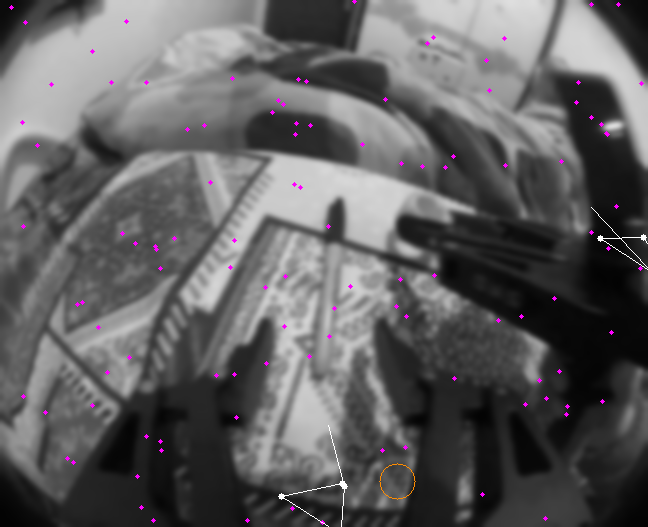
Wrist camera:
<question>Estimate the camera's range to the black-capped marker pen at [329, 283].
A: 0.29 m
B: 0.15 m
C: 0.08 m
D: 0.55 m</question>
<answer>B: 0.15 m</answer>
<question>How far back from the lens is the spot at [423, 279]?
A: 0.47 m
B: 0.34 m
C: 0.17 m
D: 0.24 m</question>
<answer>C: 0.17 m</answer>
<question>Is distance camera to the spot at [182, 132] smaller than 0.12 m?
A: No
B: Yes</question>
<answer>A: No</answer>
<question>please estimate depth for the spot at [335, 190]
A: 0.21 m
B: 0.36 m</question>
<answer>A: 0.21 m</answer>
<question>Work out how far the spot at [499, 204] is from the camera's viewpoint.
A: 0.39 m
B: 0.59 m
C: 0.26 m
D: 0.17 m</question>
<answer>C: 0.26 m</answer>
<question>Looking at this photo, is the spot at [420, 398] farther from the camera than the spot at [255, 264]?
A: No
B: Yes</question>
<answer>A: No</answer>
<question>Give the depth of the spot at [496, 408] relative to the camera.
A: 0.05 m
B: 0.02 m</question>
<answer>A: 0.05 m</answer>
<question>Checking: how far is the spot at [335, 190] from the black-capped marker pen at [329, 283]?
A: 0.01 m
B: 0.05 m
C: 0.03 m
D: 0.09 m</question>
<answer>D: 0.09 m</answer>
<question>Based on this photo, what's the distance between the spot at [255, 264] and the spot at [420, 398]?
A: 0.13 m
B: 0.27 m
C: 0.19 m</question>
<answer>A: 0.13 m</answer>
